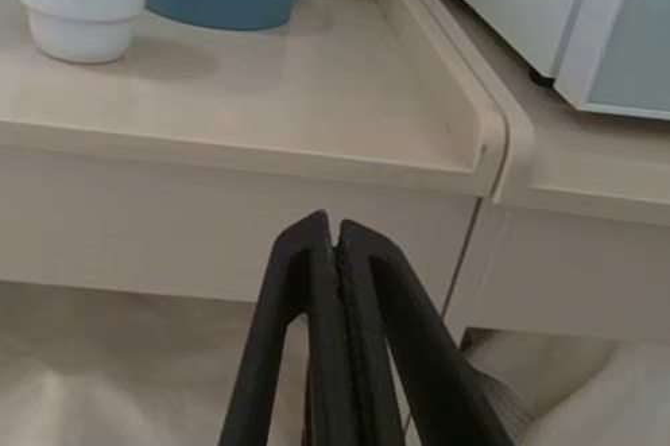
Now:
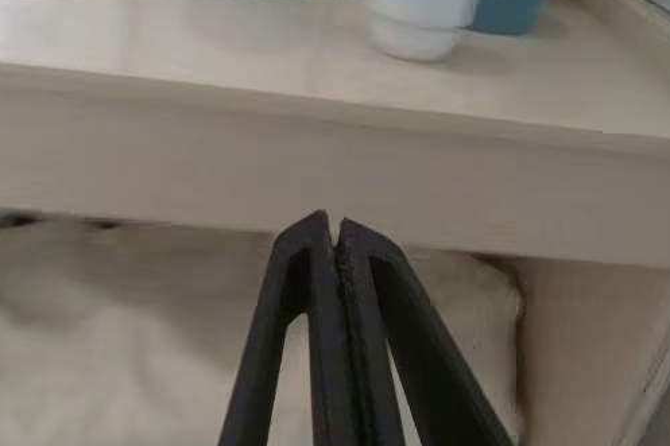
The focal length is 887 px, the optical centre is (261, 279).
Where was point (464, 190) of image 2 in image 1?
[109, 222]
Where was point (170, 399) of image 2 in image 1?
out of view
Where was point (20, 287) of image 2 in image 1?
out of view
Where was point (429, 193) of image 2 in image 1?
[66, 225]
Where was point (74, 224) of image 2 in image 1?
out of view
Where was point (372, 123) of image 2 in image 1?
out of view
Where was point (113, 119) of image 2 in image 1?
out of view
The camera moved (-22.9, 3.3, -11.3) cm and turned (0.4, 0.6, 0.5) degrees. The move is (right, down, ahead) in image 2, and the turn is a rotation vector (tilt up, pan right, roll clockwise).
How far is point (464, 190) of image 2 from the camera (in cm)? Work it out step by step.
In image 1: (109, 222)
Lens distortion: small
With the camera's turn undone = (109, 222) rotated by (-0.4, -0.6, -0.5) degrees = (99, 229)
Shift in x = 99 - 464 = -365 px
Pixels from centre = 99 - 261 = -162 px
Depth = (focal length * move right - pixels from centre * move ahead) / shift = (887 * (-22.9) - (-162) * (-11.3)) / (-365) = (-20312.3 - 1830.6) / (-365) = -22142.9 / (-365) = 60.7 cm
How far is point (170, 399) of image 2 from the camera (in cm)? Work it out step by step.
In image 1: out of view, so can't triangulate
Estimated depth ≈ 81.2 cm
